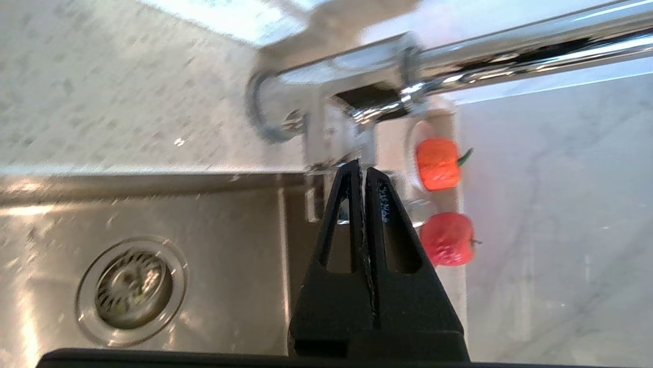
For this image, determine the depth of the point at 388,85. Around 201 mm.
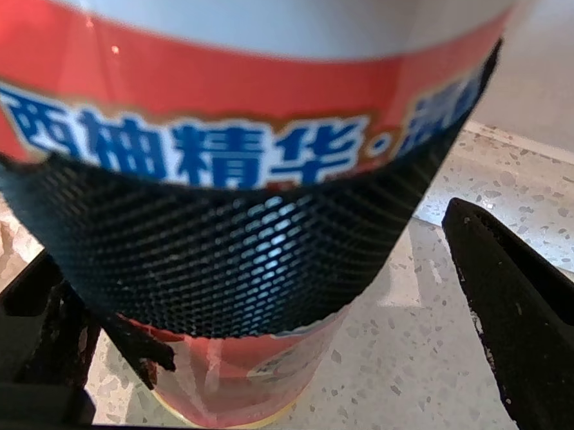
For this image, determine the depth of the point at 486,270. Around 120 mm.
